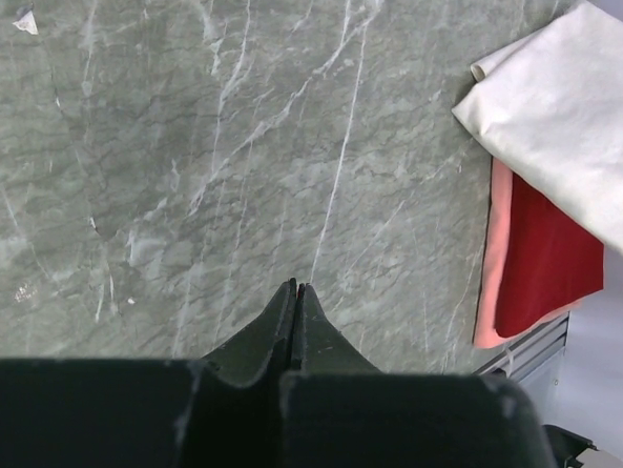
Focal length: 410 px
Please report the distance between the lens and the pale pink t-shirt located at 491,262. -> Approximately 472mm
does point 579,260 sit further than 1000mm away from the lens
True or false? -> False
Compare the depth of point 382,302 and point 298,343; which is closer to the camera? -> Point 298,343
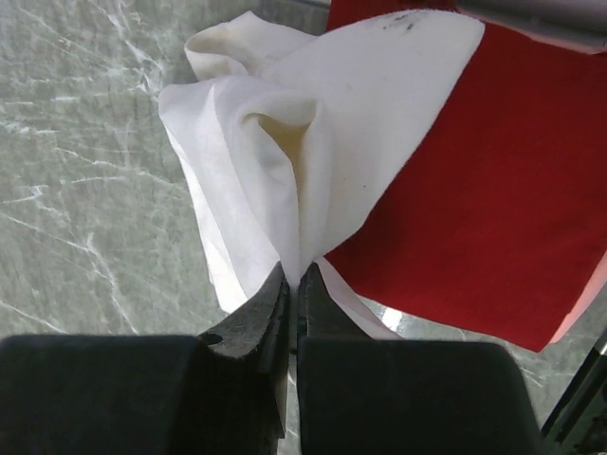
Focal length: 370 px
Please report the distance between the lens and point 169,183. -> Approximately 343mm
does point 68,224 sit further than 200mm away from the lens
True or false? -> True
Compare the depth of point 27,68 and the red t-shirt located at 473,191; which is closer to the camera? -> The red t-shirt located at 473,191
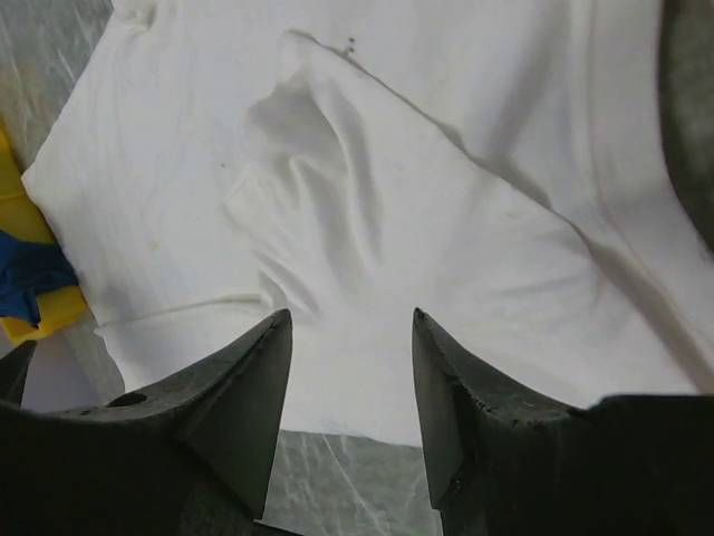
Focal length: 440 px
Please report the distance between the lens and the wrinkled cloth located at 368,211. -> Approximately 250mm
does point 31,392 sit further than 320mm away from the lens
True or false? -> True
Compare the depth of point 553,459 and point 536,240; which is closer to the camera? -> Point 553,459
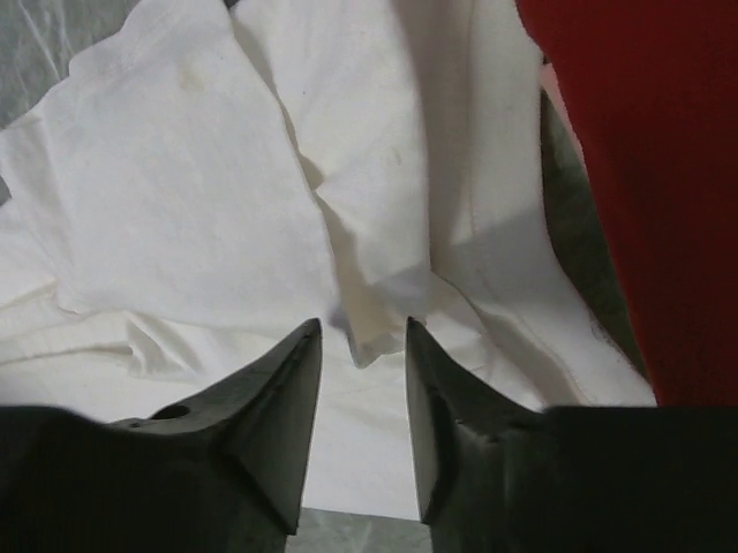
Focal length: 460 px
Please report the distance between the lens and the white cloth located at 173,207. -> Approximately 194mm
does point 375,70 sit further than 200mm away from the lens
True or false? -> False
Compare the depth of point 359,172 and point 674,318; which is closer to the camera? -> Point 674,318
